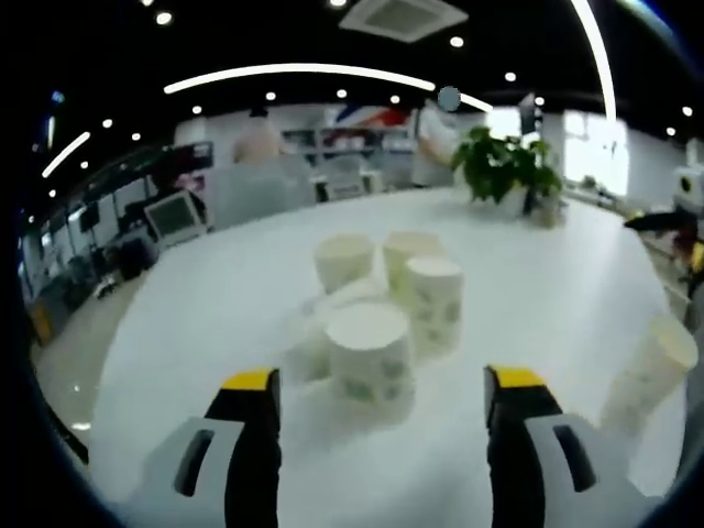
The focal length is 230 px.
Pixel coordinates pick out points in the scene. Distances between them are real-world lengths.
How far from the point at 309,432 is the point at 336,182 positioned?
282.6 centimetres

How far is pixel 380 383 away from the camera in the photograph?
12.8 cm

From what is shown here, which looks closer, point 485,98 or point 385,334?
point 385,334

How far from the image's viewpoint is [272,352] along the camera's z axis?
0.22 m

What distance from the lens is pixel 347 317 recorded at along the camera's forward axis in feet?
0.47

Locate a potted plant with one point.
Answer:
(501, 165)

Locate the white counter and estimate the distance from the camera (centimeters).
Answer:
[198, 319], 26.7 centimeters

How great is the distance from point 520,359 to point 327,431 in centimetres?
19.0

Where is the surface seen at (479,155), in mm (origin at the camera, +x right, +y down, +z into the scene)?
(313, -347, 599)

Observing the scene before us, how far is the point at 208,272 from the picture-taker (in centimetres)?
41.7

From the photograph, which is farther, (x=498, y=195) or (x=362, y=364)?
(x=498, y=195)

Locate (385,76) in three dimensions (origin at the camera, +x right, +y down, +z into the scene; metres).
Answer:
(0.173, -3.318, 2.992)

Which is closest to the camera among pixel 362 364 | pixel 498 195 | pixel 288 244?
pixel 362 364

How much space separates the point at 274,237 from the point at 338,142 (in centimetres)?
503.9

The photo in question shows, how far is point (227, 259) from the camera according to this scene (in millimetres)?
476

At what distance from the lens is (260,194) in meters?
0.84

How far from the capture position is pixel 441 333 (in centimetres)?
20.3

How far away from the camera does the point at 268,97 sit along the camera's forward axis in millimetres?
3483

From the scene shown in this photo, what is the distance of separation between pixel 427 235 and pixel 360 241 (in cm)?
8.2
